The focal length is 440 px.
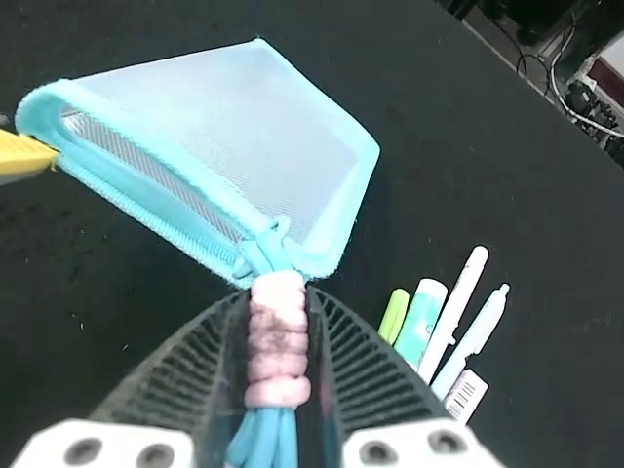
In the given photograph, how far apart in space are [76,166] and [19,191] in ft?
0.41

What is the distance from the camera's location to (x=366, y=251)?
1.030ft

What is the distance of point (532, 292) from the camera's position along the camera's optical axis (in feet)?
1.10

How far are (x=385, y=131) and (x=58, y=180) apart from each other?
233mm

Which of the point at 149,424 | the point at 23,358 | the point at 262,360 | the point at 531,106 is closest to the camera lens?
the point at 149,424

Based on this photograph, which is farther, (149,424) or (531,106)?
(531,106)

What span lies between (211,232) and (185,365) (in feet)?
0.29

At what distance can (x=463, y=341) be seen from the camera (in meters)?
0.31

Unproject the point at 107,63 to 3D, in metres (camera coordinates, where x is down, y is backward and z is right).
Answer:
(-0.115, -0.308, -0.138)

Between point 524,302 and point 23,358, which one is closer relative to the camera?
point 23,358

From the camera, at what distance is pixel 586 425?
312 mm

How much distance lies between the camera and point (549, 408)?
309mm

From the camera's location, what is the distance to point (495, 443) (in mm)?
294

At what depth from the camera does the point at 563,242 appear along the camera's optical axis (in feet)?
1.17

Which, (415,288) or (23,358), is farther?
(415,288)

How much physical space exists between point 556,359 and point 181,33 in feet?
1.19

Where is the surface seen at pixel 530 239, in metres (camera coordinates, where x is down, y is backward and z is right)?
(0.007, -0.349, 0.177)

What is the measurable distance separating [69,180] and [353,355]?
244 mm

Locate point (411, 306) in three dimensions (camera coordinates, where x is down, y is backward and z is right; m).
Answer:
(0.052, -0.301, 0.072)

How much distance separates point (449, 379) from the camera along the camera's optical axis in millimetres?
294

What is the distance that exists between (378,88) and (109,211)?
22.5 cm

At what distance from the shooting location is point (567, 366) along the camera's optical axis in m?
0.32

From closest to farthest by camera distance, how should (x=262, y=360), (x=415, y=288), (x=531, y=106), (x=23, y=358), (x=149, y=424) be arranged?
(x=149, y=424) < (x=262, y=360) < (x=23, y=358) < (x=415, y=288) < (x=531, y=106)
